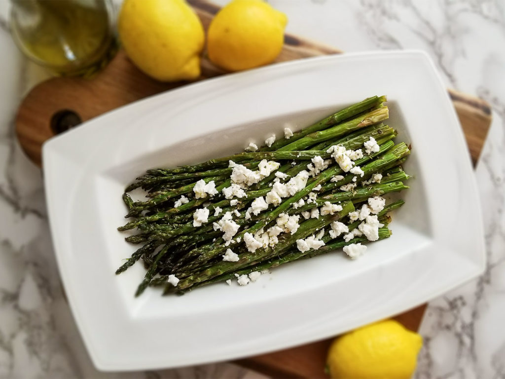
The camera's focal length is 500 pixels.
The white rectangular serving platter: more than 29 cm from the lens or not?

Yes.

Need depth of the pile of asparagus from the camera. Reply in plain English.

The depth is 39.3 cm.

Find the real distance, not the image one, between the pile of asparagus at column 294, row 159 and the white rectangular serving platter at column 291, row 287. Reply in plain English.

Looks like 9.9 cm.

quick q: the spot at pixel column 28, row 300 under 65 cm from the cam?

Yes.

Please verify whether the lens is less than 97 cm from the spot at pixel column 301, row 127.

Yes.

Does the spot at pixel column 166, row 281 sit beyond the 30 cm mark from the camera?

Yes.

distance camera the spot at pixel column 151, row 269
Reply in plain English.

39.7 cm from the camera.

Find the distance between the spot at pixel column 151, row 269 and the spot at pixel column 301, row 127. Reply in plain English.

Close to 16.5 cm.

